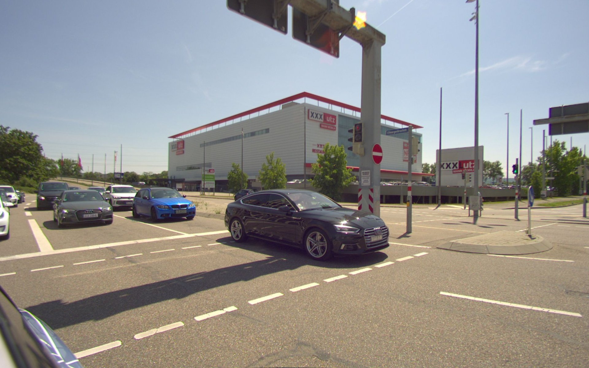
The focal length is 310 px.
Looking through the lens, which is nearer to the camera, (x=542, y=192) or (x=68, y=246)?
(x=68, y=246)

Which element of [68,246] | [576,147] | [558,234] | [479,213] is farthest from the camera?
[576,147]

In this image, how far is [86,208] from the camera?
11.9m

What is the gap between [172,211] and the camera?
13163 millimetres

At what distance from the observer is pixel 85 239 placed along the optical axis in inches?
353

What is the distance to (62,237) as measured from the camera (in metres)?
9.41

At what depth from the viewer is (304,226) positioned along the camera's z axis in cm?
661

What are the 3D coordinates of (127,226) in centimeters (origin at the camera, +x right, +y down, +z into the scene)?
(-626, 164, 1176)

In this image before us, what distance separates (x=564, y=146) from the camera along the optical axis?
56.0m

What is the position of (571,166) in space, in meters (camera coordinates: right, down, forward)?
(51.33, -2.85, 55.77)

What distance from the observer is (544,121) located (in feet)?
63.0

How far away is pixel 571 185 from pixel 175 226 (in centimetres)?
6859

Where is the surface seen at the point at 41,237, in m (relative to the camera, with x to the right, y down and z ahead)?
(-7.53, 1.62, 9.26)

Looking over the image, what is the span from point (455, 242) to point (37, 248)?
35.1ft

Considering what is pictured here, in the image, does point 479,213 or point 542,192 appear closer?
point 479,213

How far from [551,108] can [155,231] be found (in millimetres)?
23816

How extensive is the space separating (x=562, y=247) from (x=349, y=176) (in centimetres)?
3208

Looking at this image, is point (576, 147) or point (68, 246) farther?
point (576, 147)

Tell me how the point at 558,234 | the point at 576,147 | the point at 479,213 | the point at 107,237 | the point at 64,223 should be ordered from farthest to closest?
the point at 576,147 > the point at 479,213 > the point at 64,223 > the point at 558,234 > the point at 107,237

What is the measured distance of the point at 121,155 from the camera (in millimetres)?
73141

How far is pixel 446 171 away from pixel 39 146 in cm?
8409

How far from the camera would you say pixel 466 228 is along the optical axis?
38.4 feet

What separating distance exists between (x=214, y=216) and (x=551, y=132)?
2127 cm
